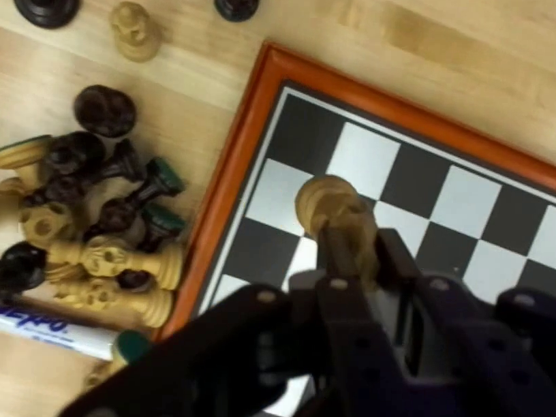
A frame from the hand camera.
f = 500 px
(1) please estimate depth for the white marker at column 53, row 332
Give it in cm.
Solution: 31.1 centimetres.
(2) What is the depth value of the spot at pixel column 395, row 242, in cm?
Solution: 15.6 centimetres.
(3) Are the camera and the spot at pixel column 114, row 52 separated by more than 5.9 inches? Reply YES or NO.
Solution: YES.
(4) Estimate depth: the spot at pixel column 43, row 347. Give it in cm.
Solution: 32.7 centimetres.
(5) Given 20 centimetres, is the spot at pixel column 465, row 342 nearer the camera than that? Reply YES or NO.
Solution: YES.
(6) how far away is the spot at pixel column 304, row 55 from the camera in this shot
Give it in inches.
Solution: 13.2 inches.
